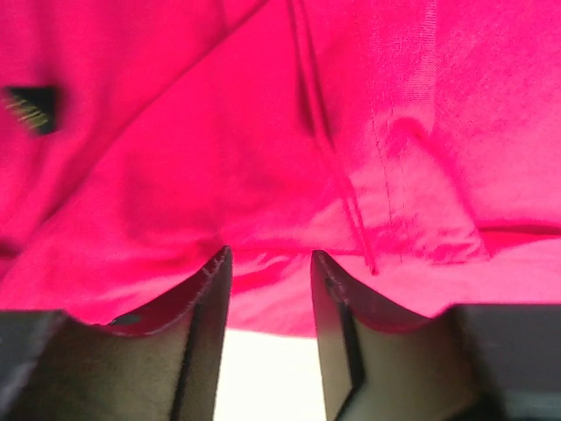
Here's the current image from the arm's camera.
**Question:** Measure the width of the small black label from the image.
**Answer:** Approximately 13 mm.

